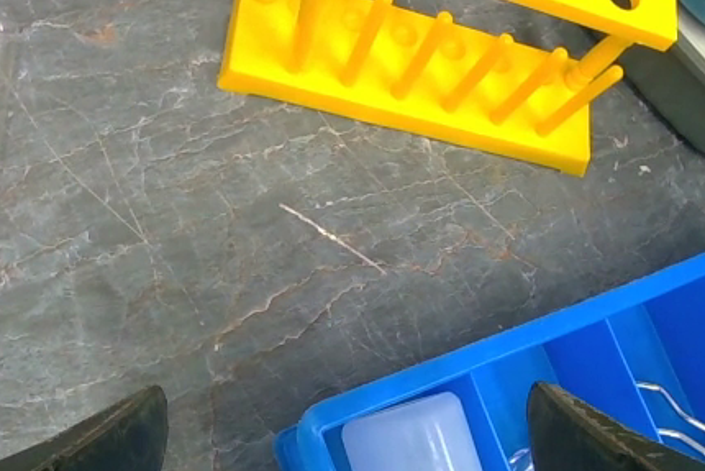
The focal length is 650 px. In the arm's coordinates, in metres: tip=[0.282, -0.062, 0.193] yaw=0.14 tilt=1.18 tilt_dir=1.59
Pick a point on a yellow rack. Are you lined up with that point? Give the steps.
Yellow rack: at (309, 43)
Spot straight below the gripper: (252, 459)
Gap right in the image ≈ 0.017 m
Gap up in the image ≈ 0.213 m
Image right, in the arm's axes = (cos(yaw), sin(yaw)) = (cos(0.14), sin(0.14)) = (0.990, 0.140)
Image up, in the arm's axes = (-sin(yaw), cos(yaw)) = (-0.140, 0.990)
Move = gap right * image right + gap up * image up = 0.017 * (0.990, 0.140) + 0.213 * (-0.140, 0.990) = (-0.013, 0.213) m
New position = tip + move = (0.282, -0.062) + (-0.013, 0.213) = (0.269, 0.151) m
Length of the move = sqrt((-0.013)^2 + 0.213^2) = 0.213 m
Lined up (within 0.02 m)? 0.213 >= 0.02, so no
